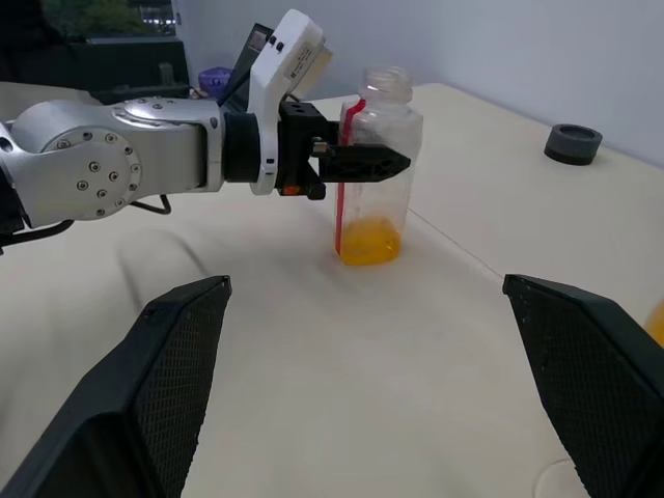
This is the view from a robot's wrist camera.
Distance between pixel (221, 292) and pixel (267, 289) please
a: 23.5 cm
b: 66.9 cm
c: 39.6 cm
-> a
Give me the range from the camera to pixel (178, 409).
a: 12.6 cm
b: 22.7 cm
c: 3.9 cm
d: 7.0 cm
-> d
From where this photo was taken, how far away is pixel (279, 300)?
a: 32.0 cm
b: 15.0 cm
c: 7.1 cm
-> a
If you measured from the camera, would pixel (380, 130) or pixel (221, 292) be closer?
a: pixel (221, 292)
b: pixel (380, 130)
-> a
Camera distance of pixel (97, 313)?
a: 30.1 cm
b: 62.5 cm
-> a
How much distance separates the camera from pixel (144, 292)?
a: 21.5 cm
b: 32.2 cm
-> b
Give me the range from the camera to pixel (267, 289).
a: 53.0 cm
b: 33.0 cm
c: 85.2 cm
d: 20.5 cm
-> b
